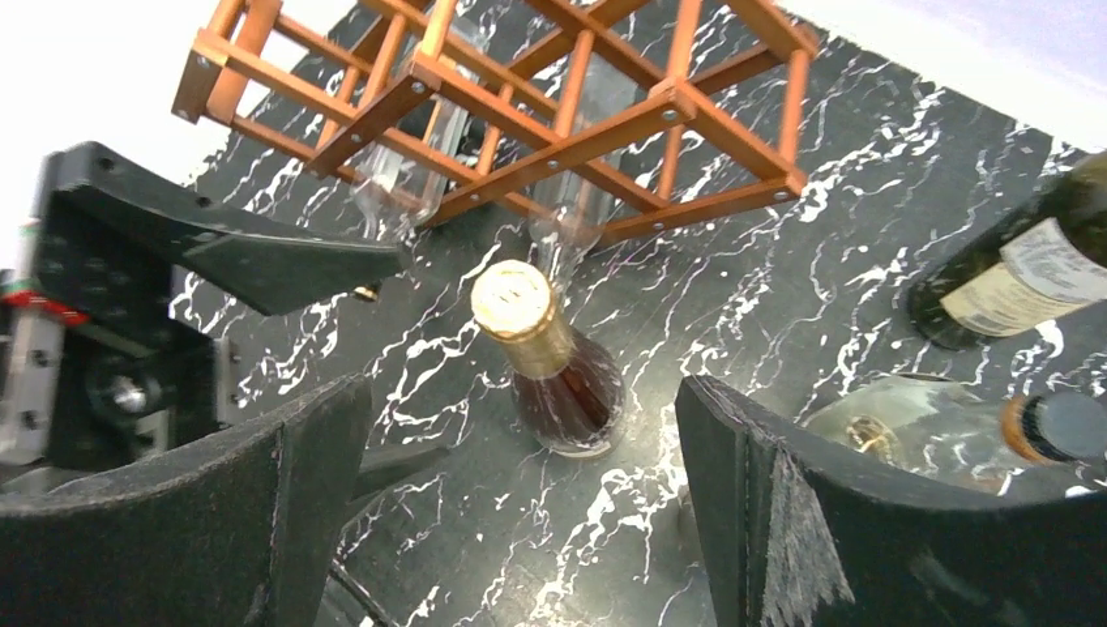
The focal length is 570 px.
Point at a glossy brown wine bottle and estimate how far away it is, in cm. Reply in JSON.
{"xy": [1024, 274], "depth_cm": 35.2}
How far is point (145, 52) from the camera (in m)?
0.56
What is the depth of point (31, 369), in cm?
16.3
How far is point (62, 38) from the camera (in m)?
0.51
